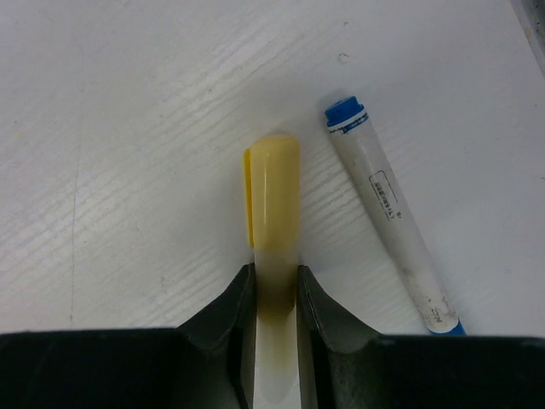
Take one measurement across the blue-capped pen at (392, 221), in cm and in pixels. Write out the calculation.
Actual span ≈ 1.6 cm
Opposite edges: (376, 229), (411, 213)
Span in the image = sqrt((411 - 376)^2 + (229 - 213)^2) = 38 px
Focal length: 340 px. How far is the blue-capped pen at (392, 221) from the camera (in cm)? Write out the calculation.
Distance from the camera = focal length * actual span / span in the image = 340 * 1.6 / 38 = 14.3 cm
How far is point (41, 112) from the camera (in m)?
0.130
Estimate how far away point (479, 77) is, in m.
0.133
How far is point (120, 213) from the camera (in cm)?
14.3
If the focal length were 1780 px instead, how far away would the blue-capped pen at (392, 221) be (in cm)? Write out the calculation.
Distance from the camera = focal length * actual span / span in the image = 1780 * 1.6 / 38 = 74.9 cm
